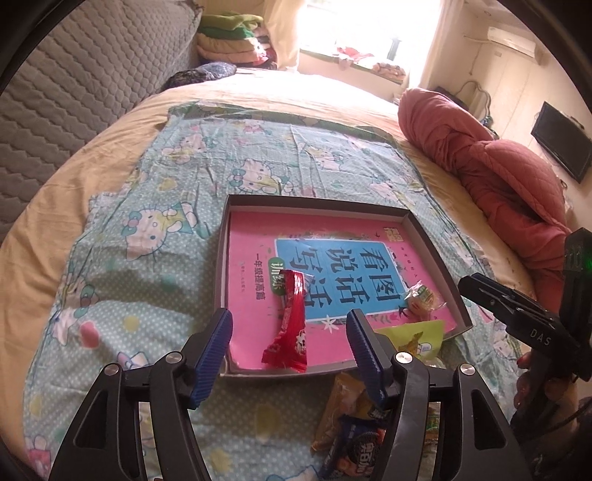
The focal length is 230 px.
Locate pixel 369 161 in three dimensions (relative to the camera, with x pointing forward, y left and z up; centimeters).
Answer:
(50.4, -18.9, 22.4)

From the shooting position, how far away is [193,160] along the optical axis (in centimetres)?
37.0

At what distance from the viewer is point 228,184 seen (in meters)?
0.346

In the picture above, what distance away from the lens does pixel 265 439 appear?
0.468 feet

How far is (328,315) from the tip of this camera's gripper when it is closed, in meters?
0.114

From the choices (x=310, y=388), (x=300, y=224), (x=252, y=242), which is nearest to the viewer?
(x=310, y=388)

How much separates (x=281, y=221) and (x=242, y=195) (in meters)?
0.064

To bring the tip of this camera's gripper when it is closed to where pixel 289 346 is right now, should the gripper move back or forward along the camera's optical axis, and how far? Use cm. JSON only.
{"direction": "forward", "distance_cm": 4.9}

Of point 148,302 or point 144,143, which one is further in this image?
point 144,143

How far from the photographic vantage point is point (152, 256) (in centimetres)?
22.7

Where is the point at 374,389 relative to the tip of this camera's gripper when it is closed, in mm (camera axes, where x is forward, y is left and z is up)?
(-63, -30, -14)

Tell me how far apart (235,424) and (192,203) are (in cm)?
28.3

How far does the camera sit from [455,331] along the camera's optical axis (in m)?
0.227

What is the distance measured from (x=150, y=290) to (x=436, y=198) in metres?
0.614

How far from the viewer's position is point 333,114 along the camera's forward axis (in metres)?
0.690

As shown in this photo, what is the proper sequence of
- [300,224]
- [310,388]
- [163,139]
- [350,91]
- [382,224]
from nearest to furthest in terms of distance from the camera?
1. [310,388]
2. [300,224]
3. [382,224]
4. [163,139]
5. [350,91]

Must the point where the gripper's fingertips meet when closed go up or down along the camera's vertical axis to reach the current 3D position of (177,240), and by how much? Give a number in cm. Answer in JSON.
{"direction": "up", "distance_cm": 5.1}

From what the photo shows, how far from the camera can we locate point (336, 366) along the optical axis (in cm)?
18.2

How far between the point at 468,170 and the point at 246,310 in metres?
0.842

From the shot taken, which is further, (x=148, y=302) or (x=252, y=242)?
(x=252, y=242)

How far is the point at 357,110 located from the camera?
0.823 metres

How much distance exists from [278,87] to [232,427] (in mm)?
1157

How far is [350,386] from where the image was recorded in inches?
6.55

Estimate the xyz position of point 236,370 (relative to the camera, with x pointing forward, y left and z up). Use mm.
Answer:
(166, 45, -95)

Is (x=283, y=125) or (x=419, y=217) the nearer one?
(x=419, y=217)

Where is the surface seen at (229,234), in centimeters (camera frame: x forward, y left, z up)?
(27.7, 7.7, 2.4)

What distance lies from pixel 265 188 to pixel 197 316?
0.231 meters
